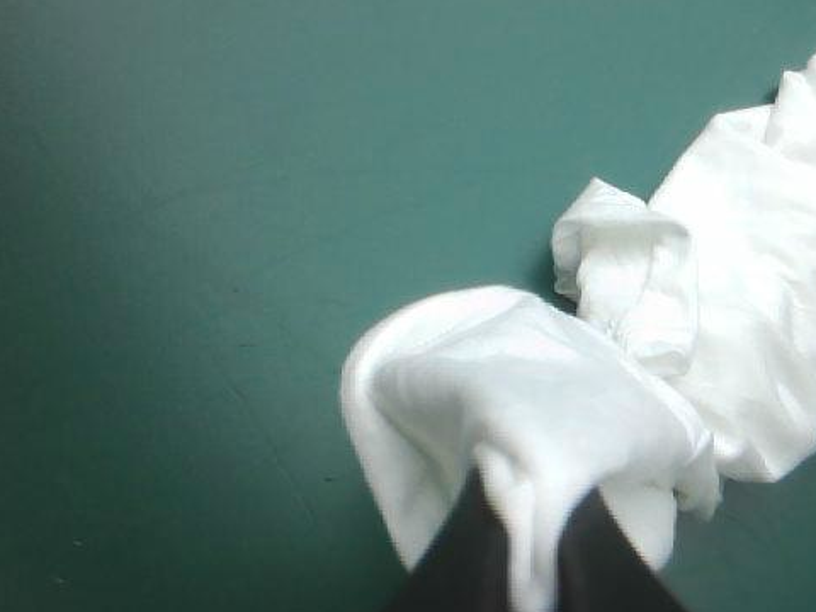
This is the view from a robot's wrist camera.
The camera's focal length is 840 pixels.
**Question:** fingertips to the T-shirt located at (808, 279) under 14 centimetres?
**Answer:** nope

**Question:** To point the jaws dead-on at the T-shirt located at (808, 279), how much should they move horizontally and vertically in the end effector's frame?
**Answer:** 11.2 centimetres to the right / 3.8 centimetres down

